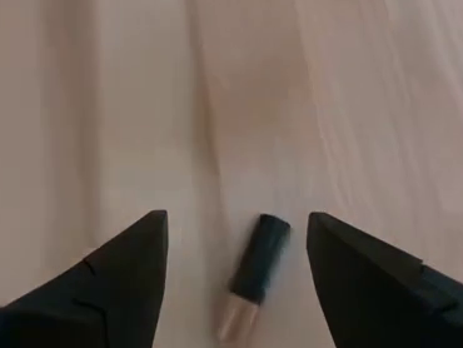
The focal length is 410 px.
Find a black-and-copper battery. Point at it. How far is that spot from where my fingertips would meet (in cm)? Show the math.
Where the fingertips would meet: at (240, 223), depth ~ 10.9 cm
Black-and-copper battery: at (248, 284), depth ~ 14.4 cm
Forward = object depth - fingertip depth = 14.4 - 10.9 = 3.5 cm
Right of the fingertips ~ 0.6 cm
Down from the fingertips ~ 2.8 cm
Straight-line distance = sqrt(forward**2 + right**2 + down**2) = sqrt(3.5**2 + 0.6**2 + 2.8**2) = 4.5 cm
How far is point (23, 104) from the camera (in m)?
0.170
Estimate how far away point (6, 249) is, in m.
0.153
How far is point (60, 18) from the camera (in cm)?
18.4
